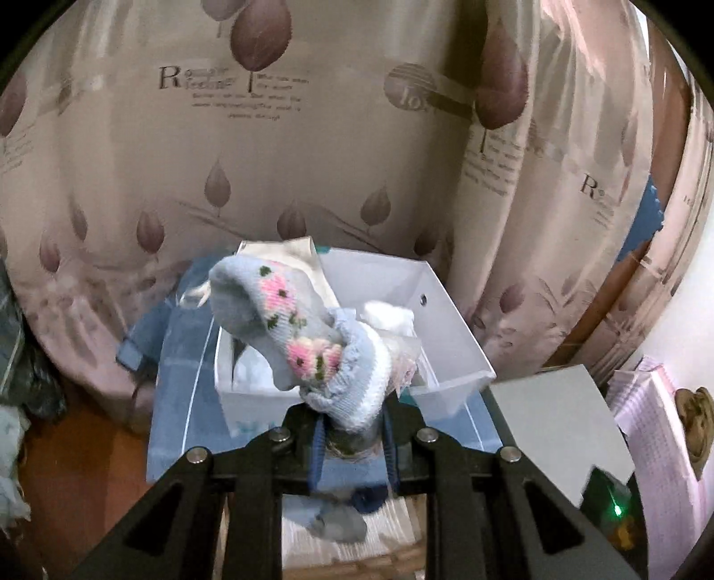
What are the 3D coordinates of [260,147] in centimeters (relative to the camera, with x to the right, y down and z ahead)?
(-15.2, -26.4, 37.4)

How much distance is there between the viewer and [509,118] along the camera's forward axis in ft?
0.757

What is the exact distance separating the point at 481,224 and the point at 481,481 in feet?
1.190

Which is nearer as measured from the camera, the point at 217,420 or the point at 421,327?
the point at 217,420

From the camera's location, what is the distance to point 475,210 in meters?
0.340

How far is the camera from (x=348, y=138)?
375mm

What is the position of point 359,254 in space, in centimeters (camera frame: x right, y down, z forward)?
(0.9, -8.2, 40.8)

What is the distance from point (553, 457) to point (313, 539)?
0.483 m

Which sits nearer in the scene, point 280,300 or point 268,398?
point 280,300

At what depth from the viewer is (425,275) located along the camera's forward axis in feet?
1.449

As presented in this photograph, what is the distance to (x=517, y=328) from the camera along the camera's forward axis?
58.4cm

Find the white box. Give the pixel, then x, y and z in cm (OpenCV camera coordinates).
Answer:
(450, 329), at (13.9, 3.1, 37.3)

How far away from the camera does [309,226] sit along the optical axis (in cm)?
51.3

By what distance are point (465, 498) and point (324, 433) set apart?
0.057 metres

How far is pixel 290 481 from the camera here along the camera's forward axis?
0.066m

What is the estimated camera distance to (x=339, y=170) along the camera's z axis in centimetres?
42.1

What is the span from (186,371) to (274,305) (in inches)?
12.17

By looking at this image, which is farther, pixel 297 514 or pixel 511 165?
pixel 297 514
